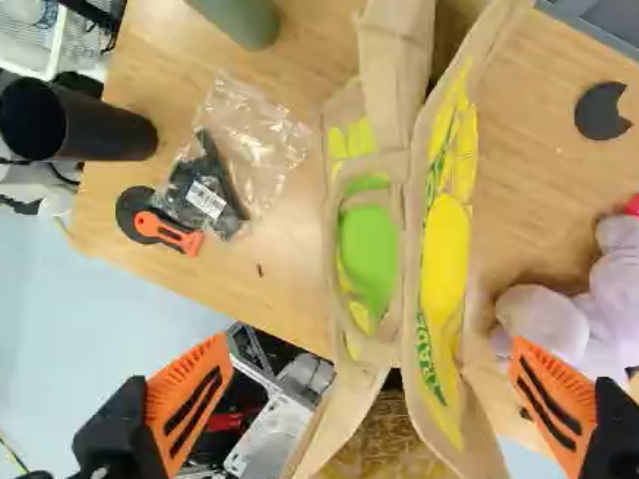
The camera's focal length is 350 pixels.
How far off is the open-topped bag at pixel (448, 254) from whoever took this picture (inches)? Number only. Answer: 16.6
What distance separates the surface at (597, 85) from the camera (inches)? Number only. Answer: 17.4
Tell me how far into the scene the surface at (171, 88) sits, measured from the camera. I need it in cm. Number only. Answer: 56.1
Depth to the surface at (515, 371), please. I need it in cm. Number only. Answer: 16.0
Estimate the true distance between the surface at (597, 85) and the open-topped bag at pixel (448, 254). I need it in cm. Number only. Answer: 31.6
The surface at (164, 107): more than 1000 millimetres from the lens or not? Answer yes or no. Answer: No
